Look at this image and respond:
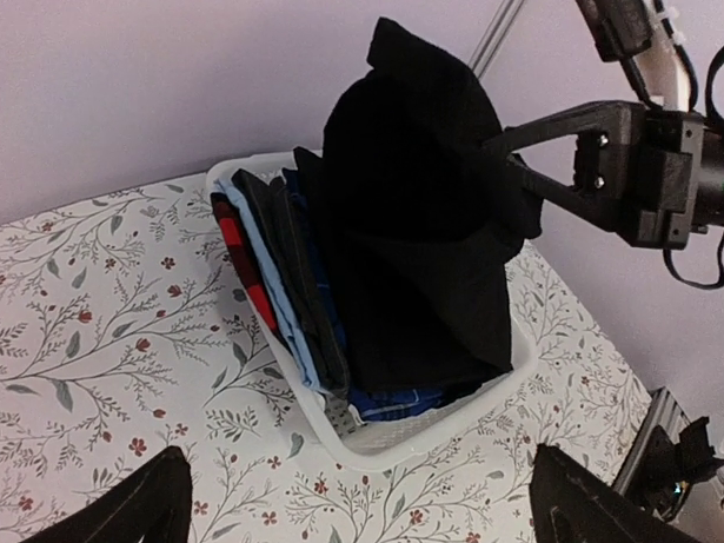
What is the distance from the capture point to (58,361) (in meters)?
0.313

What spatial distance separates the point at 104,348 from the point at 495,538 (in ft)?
1.509

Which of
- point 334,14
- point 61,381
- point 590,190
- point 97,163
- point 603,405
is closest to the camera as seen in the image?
point 590,190

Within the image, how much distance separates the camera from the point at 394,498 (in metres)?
0.358

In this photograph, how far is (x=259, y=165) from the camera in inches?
16.81

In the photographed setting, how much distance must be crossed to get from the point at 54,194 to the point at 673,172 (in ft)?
1.970

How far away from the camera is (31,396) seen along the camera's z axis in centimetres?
28.1

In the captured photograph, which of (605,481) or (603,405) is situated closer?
(605,481)

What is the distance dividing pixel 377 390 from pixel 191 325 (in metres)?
0.220

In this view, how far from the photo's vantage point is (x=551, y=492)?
79 mm

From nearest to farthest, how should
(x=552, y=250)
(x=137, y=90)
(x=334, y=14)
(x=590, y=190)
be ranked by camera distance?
(x=590, y=190) → (x=137, y=90) → (x=334, y=14) → (x=552, y=250)

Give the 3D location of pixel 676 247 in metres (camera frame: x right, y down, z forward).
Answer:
(0.147, -0.011, 0.148)

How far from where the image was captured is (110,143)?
16.31 inches

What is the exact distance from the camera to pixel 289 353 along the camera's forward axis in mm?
303

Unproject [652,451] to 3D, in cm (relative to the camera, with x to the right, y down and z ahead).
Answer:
(48.3, 29.9, 50.0)

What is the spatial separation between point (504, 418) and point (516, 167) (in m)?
0.377

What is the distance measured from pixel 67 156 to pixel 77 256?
0.125 metres

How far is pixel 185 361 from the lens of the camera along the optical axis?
37.1 centimetres

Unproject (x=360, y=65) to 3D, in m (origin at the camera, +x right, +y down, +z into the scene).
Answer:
(-0.002, -0.324, 0.576)

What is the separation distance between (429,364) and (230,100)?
419mm

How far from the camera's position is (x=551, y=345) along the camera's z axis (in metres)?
0.571

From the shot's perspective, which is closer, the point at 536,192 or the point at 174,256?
the point at 536,192

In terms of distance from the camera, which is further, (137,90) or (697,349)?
(697,349)
